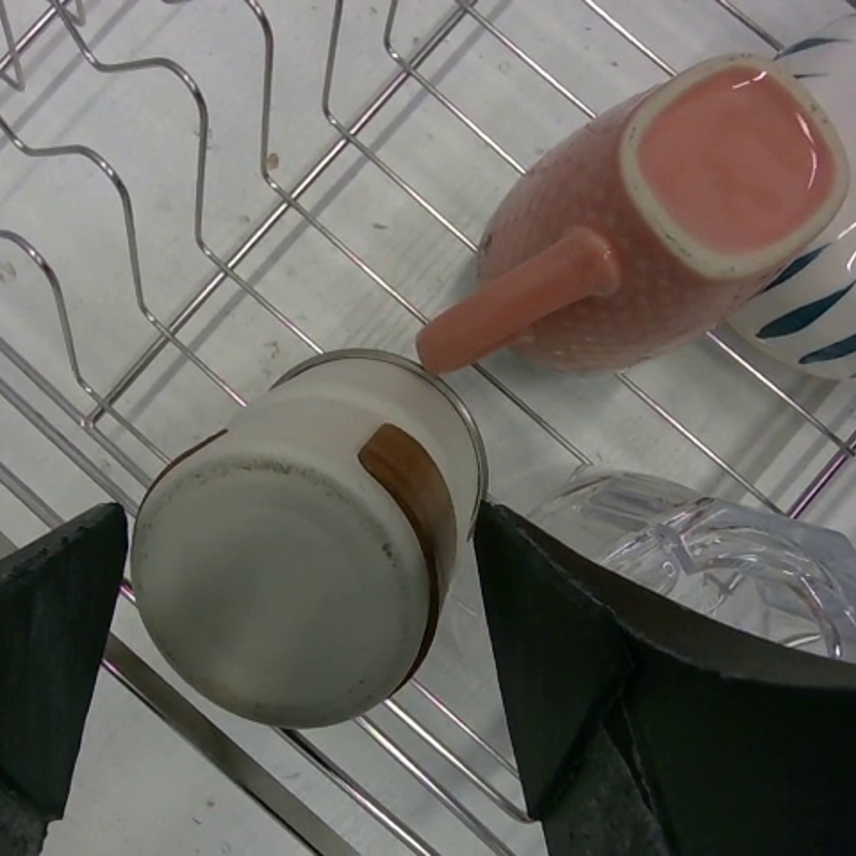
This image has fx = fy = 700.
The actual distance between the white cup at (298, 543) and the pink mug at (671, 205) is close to 3.9 in.
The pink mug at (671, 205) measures 2.2 in across.
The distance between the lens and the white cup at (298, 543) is 5.3 in.
